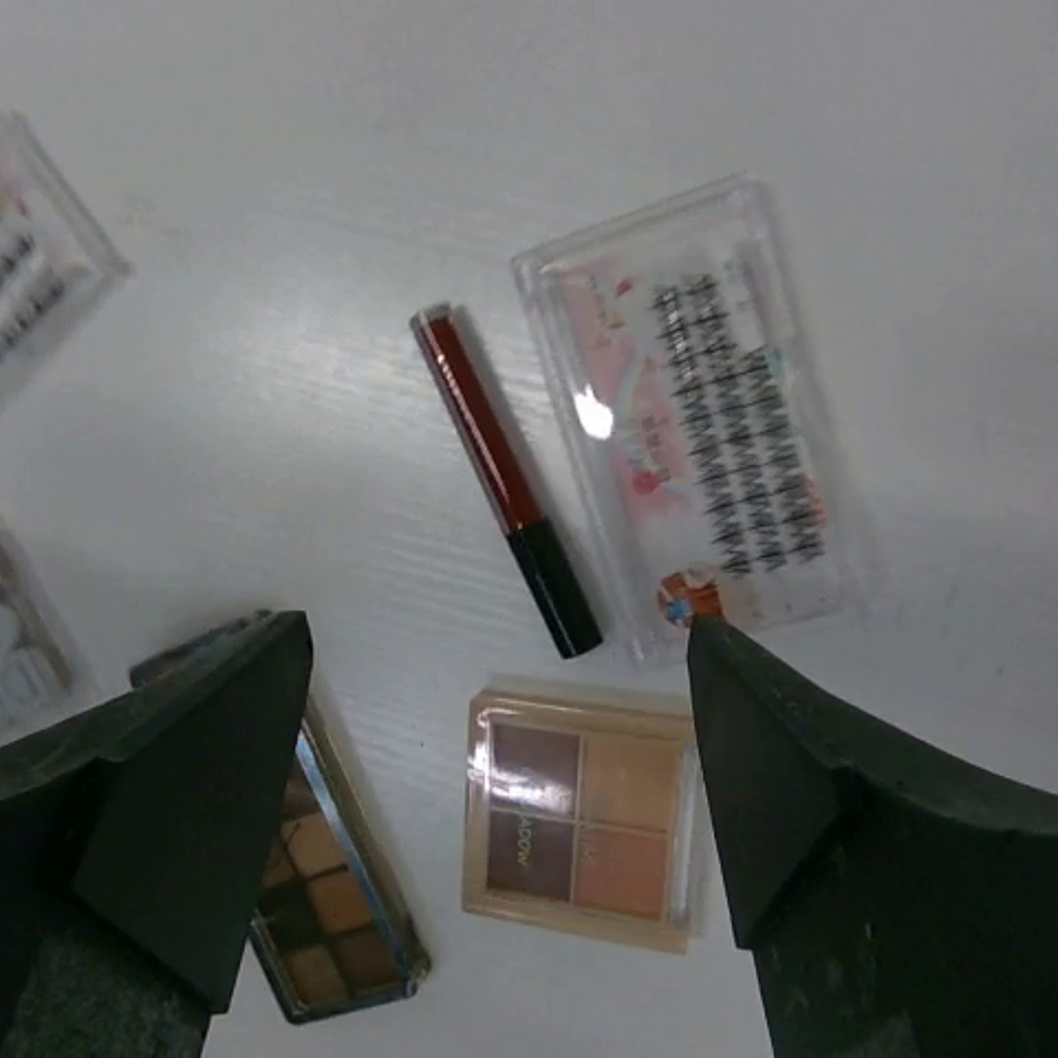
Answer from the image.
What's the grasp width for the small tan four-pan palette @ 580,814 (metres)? 0.067 metres
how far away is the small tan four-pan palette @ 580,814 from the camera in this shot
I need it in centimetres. 25.2 centimetres
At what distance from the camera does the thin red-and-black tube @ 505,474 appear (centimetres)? 23.9 centimetres
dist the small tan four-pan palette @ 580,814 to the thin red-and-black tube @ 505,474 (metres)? 0.101 metres
